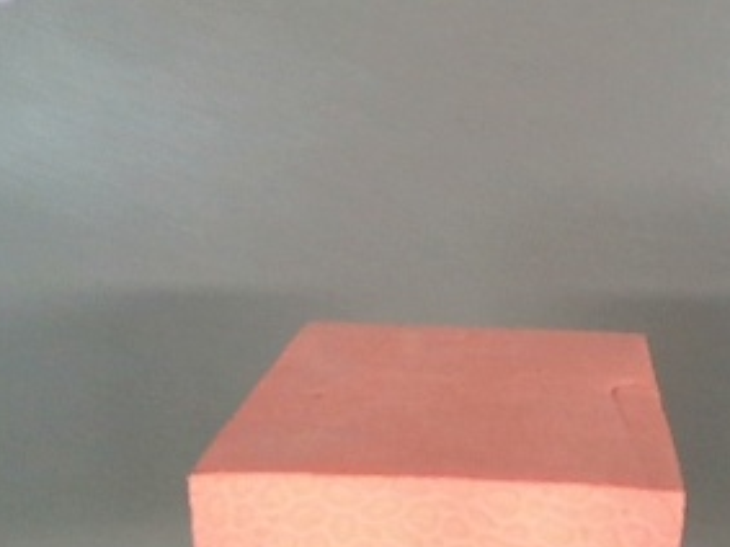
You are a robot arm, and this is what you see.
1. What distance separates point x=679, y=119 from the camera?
around 304 mm
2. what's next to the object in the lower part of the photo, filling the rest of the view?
it's next to a plain grey surface.
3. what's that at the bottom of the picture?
it's a pinkish-orange, box-shaped block.
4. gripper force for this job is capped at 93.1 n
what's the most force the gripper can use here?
the gripper can use up to 93.1 n.
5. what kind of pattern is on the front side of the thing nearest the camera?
it has a faint pattern of rounded, wobbly loops.
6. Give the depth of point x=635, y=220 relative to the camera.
around 309 mm
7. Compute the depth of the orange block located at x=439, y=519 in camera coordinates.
around 120 mm
